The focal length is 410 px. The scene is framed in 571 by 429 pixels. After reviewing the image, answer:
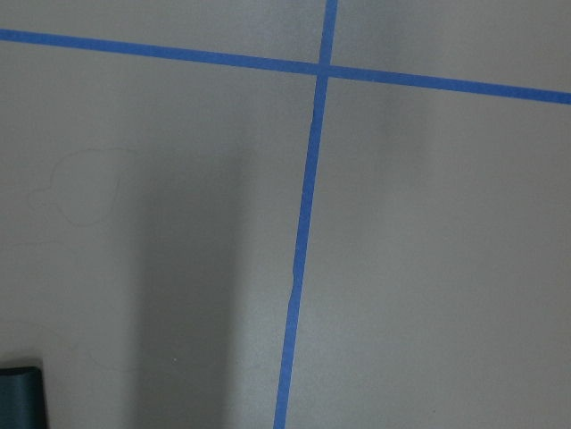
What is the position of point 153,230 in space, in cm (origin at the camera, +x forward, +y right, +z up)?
(36.4, -11.7, -1.5)

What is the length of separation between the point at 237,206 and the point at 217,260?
0.05 metres

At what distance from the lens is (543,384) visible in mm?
360

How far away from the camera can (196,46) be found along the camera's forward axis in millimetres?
361

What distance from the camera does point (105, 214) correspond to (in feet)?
1.20

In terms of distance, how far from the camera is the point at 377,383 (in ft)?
1.19

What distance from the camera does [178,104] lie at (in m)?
0.36

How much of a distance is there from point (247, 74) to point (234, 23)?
0.05 m

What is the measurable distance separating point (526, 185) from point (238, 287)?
26.6 centimetres

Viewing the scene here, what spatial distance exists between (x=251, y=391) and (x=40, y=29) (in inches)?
14.61

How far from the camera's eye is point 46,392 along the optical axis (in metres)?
0.37

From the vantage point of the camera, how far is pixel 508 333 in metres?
0.36

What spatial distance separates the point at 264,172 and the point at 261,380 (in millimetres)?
183

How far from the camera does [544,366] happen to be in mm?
359

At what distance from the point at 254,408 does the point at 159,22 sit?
0.35 metres

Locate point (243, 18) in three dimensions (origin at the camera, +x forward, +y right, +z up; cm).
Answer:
(35.9, -3.7, 17.0)

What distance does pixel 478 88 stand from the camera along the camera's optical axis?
35.6 centimetres

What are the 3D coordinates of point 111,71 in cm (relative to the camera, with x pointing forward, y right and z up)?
(36.3, -15.3, 12.5)
